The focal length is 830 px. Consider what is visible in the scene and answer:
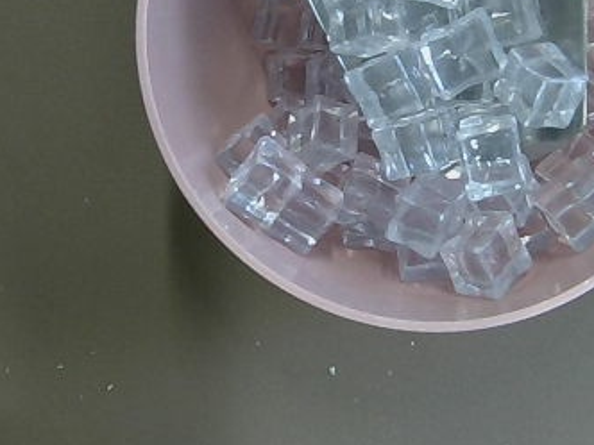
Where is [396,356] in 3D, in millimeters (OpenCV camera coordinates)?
(45, 60, 374)

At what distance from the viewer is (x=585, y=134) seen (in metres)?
0.319

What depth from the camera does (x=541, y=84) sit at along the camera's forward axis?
0.280 metres

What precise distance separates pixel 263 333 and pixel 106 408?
77 mm

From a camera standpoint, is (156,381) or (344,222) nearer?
(344,222)

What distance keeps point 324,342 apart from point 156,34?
0.161 meters

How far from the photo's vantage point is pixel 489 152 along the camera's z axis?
0.286 m

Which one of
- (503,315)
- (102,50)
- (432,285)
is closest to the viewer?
(503,315)

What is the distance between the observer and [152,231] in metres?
0.373

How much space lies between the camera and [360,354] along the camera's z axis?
37.4cm

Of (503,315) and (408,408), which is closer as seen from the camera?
(503,315)

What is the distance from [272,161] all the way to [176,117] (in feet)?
0.124

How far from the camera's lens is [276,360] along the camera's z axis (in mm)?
374

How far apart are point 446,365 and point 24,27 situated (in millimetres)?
244

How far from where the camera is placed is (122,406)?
0.374 m

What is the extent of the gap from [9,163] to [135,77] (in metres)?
0.068

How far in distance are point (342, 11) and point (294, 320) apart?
148 mm

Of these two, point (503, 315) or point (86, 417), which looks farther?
point (86, 417)

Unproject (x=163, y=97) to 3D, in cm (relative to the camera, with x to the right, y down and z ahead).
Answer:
(-4.6, -4.3, 28.3)

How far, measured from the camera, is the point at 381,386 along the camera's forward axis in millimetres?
374

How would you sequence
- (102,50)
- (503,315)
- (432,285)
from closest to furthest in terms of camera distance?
(503,315) → (432,285) → (102,50)

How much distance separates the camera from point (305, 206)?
30.5 cm

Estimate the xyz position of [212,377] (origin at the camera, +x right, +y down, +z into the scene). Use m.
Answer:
(-0.038, 0.069, 0.374)
